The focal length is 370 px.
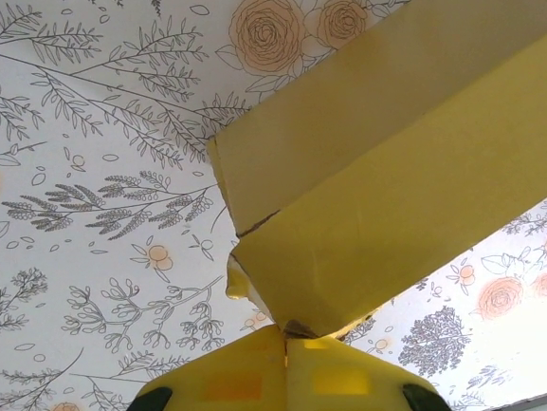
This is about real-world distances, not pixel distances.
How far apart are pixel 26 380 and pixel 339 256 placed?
24.9 centimetres

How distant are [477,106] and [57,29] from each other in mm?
190

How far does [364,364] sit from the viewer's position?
0.069m

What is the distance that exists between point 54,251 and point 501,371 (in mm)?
347

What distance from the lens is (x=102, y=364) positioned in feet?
0.789

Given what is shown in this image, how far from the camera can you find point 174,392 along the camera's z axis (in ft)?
0.205

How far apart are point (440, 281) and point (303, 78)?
17.5 centimetres

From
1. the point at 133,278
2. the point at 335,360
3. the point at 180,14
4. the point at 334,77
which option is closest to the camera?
the point at 335,360

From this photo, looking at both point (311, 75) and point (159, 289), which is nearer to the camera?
point (311, 75)

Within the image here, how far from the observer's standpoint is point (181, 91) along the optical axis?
19.8 cm

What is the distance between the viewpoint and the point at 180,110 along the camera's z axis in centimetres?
20.1

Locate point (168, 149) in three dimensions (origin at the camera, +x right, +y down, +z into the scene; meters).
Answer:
(-0.058, -0.031, 0.206)

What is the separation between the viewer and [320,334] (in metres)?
0.085

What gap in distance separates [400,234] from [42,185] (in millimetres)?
194

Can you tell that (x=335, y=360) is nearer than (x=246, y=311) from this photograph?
Yes

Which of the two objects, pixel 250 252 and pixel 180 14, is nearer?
pixel 250 252

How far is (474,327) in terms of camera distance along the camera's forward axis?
0.920ft

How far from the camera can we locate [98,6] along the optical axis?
0.591ft

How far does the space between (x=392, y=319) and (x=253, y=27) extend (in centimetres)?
21.4

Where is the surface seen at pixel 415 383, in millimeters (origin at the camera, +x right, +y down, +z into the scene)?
(25, 31, 63)

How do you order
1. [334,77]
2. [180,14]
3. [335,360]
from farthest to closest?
[180,14]
[334,77]
[335,360]

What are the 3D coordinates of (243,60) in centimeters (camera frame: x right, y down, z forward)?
(-1.6, -7.7, 19.7)

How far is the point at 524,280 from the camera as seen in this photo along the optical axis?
274 millimetres
